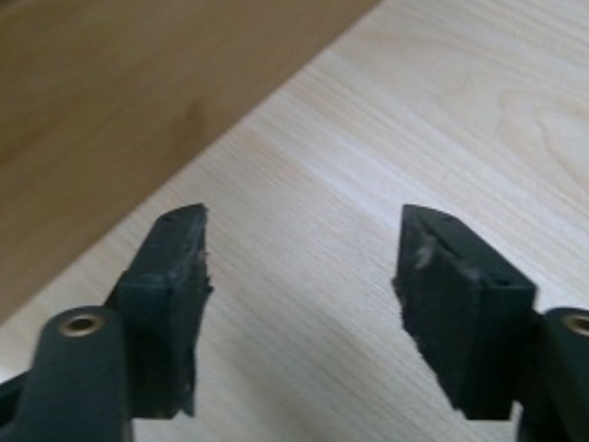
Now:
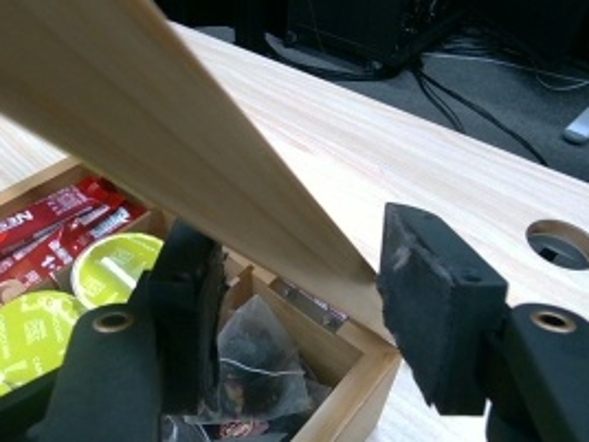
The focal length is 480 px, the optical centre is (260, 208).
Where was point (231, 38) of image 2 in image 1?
out of view
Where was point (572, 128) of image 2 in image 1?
out of view
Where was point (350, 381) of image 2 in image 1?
out of view
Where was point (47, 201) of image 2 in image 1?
out of view
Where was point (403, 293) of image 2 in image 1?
on the gripper
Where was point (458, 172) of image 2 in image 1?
out of view
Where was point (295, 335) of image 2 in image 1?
out of view
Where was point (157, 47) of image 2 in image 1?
on the gripper
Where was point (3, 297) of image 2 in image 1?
out of view
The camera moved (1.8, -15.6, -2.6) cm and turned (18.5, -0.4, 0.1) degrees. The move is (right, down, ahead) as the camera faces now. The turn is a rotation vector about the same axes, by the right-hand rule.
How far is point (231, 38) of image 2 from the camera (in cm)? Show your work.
Same point in image 1: out of view, so can't triangulate
Estimated depth ~ 176.8 cm
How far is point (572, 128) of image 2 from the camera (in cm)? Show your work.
Same point in image 1: out of view, so can't triangulate
Estimated depth ~ 150.2 cm
